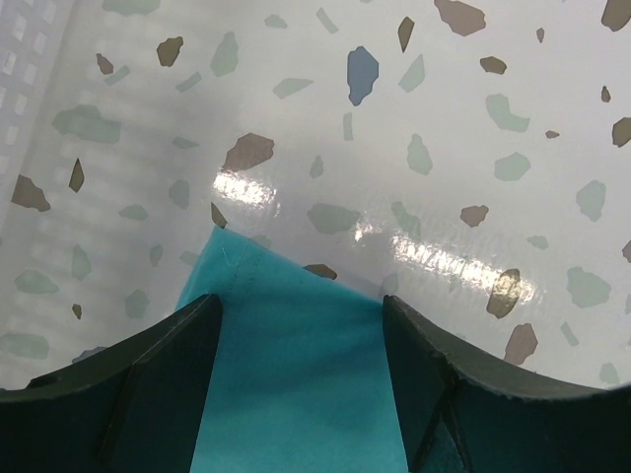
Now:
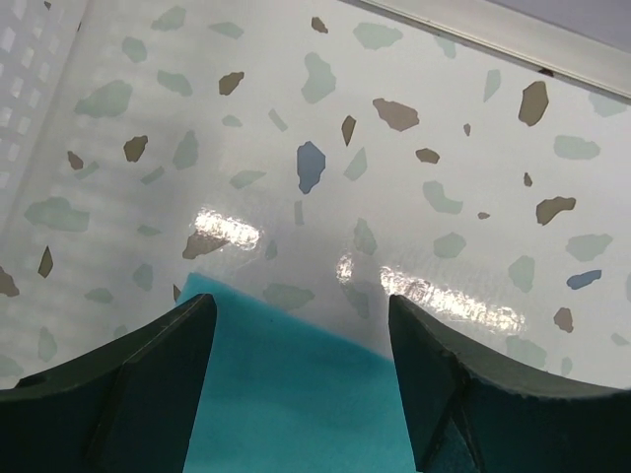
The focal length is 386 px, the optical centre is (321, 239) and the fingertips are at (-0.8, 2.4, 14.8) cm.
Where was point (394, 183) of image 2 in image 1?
[454, 96]
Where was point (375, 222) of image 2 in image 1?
[431, 138]
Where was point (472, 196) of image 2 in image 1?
[541, 112]
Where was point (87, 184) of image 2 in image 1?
[118, 91]
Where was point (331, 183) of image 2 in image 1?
[384, 94]
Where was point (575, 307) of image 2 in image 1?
out of view
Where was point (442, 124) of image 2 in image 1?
[511, 28]
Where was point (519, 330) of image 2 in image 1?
[583, 262]
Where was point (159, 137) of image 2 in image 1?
[195, 39]
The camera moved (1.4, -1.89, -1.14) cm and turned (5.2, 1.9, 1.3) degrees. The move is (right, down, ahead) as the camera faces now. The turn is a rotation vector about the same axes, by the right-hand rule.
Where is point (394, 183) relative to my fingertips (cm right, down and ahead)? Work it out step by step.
Match in image 1: (454, 96)
Lens distortion: small
Without the rotation = (454, 96) rotated by (-5.2, -1.9, -1.3) degrees = (433, 133)
Parallax in y = 133 - 183 = -50 px
Pixels from centre = 133 - 239 = -106 px
Depth = (focal length * move down - pixels from centre * move ahead) / parallax = (386 * (-1.89) - (-106) * (-1.14)) / (-50) = (-729.54 - 120.84) / (-50) = -850.38 / (-50) = 17.0 cm
Right of the camera = (x - centre x) * depth / focal length = (394 - 321) * 17.0 / 386 = 3.2 cm
Down from the camera = (y - centre y) * depth / focal length = (183 - 239) * 17.0 / 386 = -2.5 cm
From the fingertips = (right, down, depth) - fingertips = (3.2, -2.5, 17.0) - (-0.8, 2.4, 14.8) = (4.0, -4.9, 2.2) cm
Would the fingertips close on that exact spot? no
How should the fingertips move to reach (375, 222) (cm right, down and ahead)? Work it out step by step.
Match in image 1: (431, 138)
Lens distortion: small
Without the rotation = (431, 138) rotated by (-5.2, -1.9, -1.3) degrees = (413, 173)
Parallax in y = 173 - 222 = -49 px
Pixels from centre = 173 - 239 = -66 px
Depth = (focal length * move down - pixels from centre * move ahead) / parallax = (386 * (-1.89) - (-66) * (-1.14)) / (-49) = (-729.54 - 75.24) / (-49) = -804.78 / (-49) = 16.4 cm
Right of the camera = (x - centre x) * depth / focal length = (375 - 321) * 16.4 / 386 = 2.3 cm
Down from the camera = (y - centre y) * depth / focal length = (222 - 239) * 16.4 / 386 = -0.7 cm
From the fingertips = (right, down, depth) - fingertips = (2.3, -0.7, 16.4) - (-0.8, 2.4, 14.8) = (3.1, -3.1, 1.6) cm
Would the fingertips close on that exact spot? no
